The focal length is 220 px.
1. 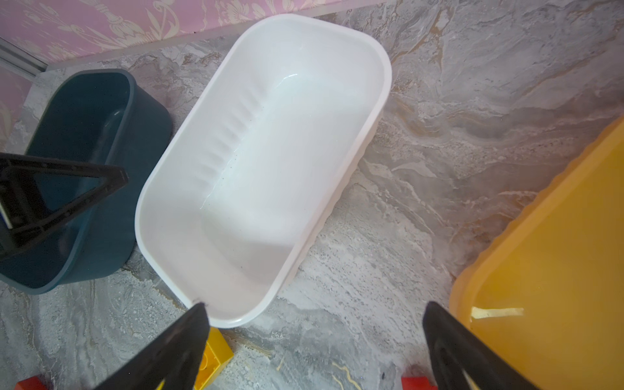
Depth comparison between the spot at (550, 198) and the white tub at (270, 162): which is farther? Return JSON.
{"result": "white tub at (270, 162)"}
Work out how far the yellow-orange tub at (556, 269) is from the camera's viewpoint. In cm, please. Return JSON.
{"result_cm": 15.7}
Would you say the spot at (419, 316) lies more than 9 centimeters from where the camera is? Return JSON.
{"result": true}
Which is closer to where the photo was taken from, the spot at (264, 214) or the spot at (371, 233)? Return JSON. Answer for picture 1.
{"result": "spot at (371, 233)"}
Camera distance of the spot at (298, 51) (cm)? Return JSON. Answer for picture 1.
{"result_cm": 23.1}
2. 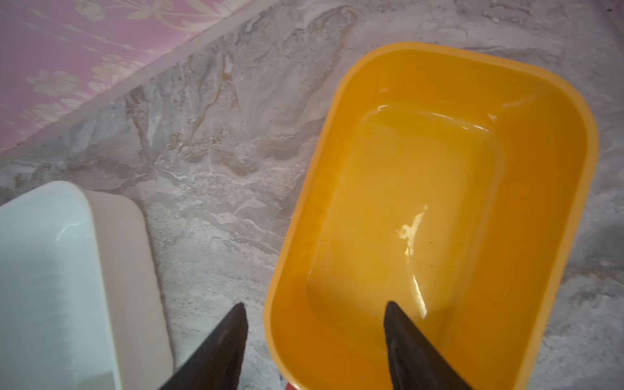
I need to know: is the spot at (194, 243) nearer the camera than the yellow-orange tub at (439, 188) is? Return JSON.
{"result": false}
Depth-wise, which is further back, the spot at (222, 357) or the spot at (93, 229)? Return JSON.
{"result": "spot at (93, 229)"}
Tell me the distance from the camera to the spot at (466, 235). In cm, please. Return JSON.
{"result_cm": 19.7}
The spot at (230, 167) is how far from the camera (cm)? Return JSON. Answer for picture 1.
{"result_cm": 26.3}
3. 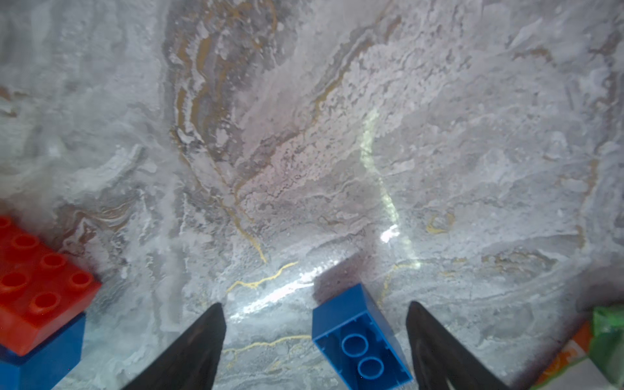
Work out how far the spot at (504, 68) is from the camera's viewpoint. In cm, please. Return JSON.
{"result_cm": 10.0}
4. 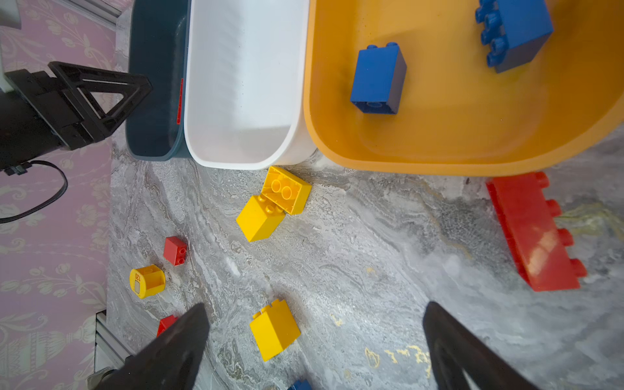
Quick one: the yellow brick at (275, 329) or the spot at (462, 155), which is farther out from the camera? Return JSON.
{"result": "yellow brick at (275, 329)"}
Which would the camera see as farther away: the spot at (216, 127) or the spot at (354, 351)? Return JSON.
{"result": "spot at (216, 127)"}
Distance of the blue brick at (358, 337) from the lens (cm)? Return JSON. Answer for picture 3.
{"result_cm": 11.6}
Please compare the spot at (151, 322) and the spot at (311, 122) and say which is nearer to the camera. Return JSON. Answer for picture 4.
{"result": "spot at (311, 122)"}
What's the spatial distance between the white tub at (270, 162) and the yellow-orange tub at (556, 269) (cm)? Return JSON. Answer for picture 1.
{"result_cm": 25.3}
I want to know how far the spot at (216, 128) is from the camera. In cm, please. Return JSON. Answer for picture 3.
{"result_cm": 10.8}
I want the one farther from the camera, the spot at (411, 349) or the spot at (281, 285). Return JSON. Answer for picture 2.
{"result": "spot at (281, 285)"}
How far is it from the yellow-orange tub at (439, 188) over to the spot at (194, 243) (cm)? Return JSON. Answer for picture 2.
{"result_cm": 26.1}
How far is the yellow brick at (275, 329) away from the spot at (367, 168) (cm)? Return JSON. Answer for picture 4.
{"result_cm": 18.4}
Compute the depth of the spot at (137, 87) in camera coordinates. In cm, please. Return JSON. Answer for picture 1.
{"result_cm": 25.1}
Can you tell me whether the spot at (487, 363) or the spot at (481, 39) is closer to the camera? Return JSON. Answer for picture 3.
{"result": "spot at (481, 39)"}
